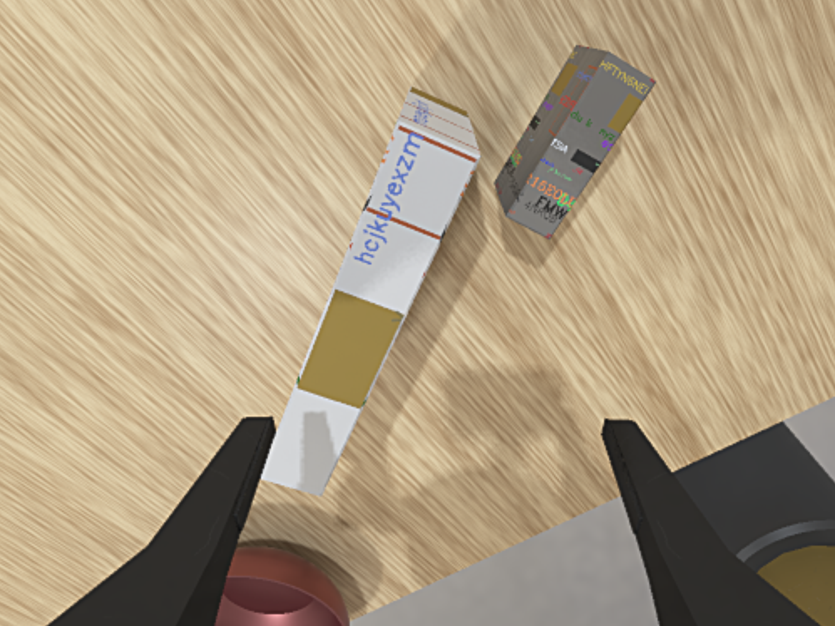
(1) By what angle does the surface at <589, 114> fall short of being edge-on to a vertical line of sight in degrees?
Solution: 90
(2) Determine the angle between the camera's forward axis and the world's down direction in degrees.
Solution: 30
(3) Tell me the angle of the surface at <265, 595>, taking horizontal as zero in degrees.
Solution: 0
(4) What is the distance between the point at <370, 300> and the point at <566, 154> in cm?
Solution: 7
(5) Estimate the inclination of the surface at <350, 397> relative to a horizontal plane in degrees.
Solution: 0
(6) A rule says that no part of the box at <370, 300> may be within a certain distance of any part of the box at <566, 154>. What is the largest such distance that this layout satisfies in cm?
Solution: 2
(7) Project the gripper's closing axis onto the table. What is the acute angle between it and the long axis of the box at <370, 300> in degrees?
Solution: 67
